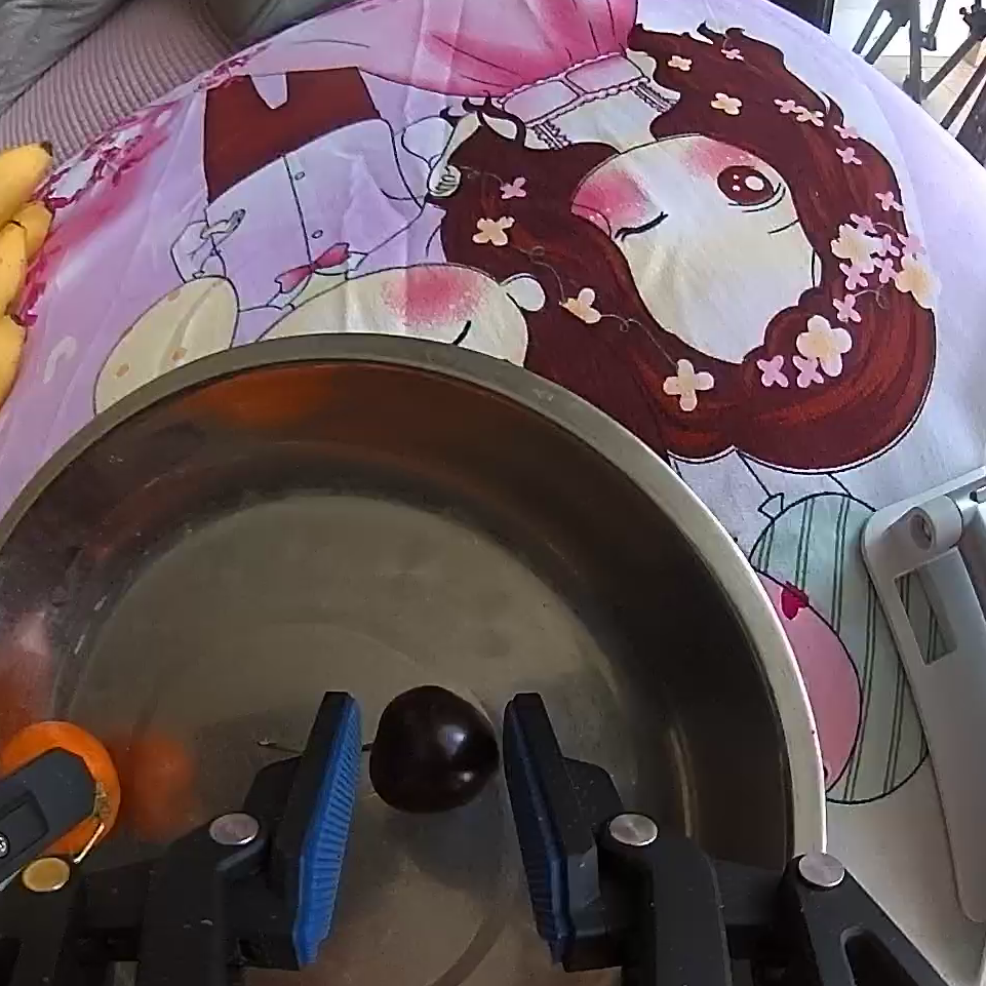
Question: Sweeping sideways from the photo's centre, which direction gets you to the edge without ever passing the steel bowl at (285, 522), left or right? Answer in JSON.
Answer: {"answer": "right"}

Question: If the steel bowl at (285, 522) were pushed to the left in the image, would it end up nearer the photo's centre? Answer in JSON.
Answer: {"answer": "no"}

